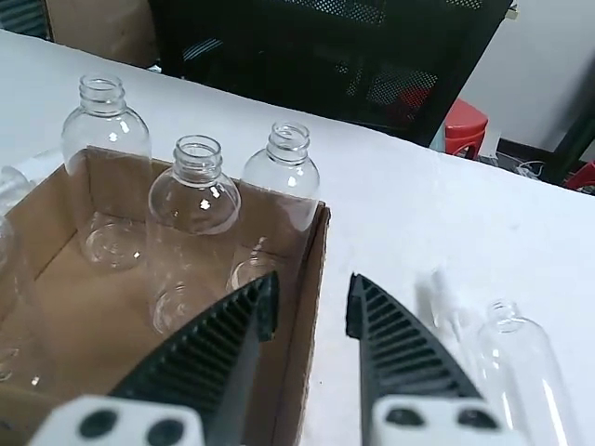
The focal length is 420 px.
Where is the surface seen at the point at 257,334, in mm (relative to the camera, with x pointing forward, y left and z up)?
(119, 13, -32)

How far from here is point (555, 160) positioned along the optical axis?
6.694ft

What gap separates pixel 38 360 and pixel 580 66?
229.0 centimetres

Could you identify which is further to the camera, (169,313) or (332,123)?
(332,123)

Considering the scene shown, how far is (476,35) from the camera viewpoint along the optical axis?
50.7 centimetres

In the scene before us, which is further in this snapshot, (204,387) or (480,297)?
(480,297)

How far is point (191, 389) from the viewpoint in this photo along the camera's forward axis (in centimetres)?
8.8

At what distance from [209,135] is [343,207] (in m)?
0.147

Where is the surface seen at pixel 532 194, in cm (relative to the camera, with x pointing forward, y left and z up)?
(44.4, -24.0, 3.0)

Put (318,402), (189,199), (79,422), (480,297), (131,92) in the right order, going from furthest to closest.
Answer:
(131,92) → (480,297) → (318,402) → (189,199) → (79,422)

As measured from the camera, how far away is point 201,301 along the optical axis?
236 millimetres

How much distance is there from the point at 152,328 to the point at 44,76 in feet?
1.042

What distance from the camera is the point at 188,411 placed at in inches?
3.05

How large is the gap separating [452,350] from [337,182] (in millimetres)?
178

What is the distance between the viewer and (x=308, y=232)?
0.243 metres

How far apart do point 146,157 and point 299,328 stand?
123 millimetres

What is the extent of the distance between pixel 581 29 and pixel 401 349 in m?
2.219

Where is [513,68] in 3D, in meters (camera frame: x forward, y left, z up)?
(1.925, -0.957, 0.710)

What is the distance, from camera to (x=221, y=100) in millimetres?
455

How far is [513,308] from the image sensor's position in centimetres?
31.9

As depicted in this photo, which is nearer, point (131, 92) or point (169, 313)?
point (169, 313)

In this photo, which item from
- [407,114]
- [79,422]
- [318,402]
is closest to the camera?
[79,422]

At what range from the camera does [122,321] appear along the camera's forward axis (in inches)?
9.11
